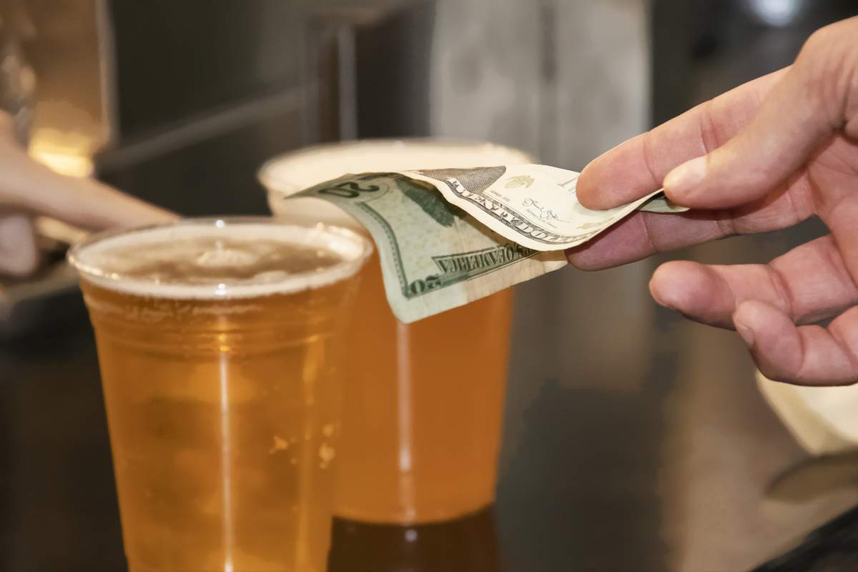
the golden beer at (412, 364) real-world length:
13.6cm
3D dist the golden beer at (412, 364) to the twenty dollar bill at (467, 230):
6.1cm
